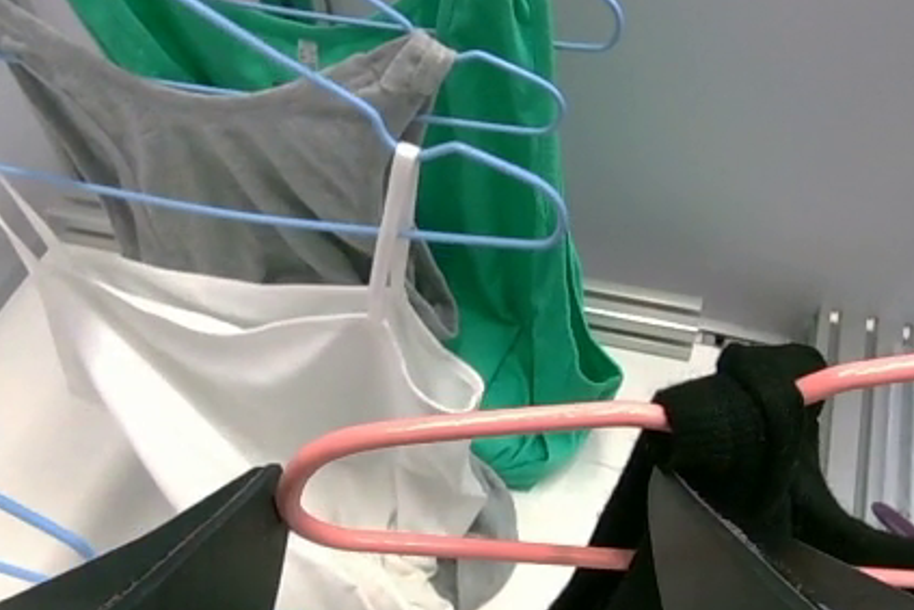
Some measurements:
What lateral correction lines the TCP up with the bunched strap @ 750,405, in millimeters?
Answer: right: 47
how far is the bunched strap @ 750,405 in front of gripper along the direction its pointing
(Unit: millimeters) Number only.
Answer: 5
